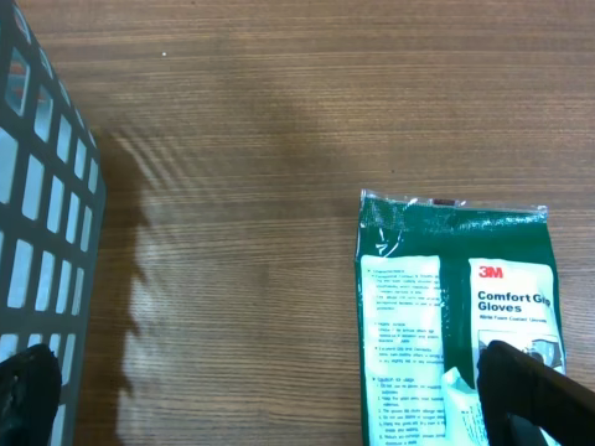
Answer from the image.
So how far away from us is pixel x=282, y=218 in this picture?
Depth: 292 millimeters.
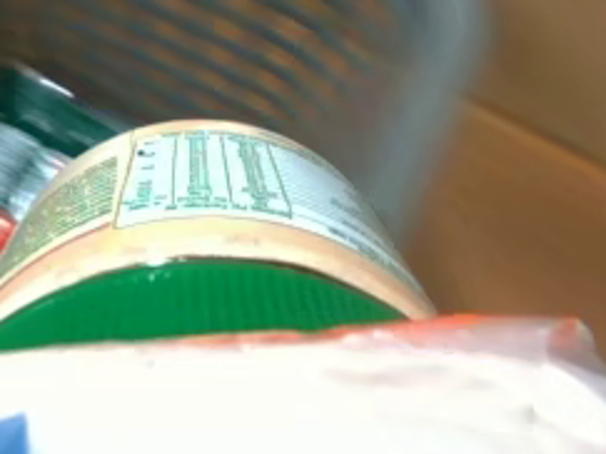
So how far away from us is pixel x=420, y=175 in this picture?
Depth: 314 millimeters.
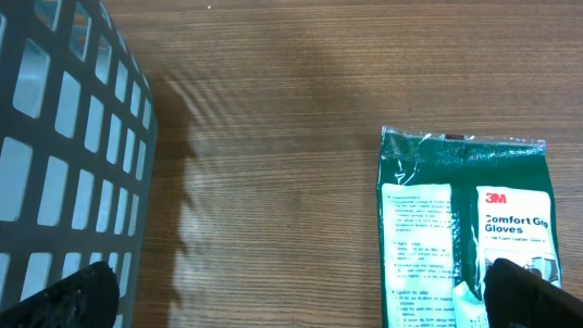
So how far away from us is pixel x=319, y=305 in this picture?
Depth: 261 millimeters.
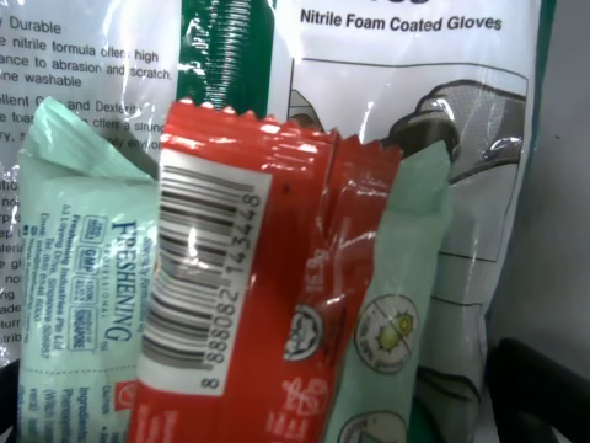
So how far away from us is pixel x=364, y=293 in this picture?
Depth: 61 millimeters.
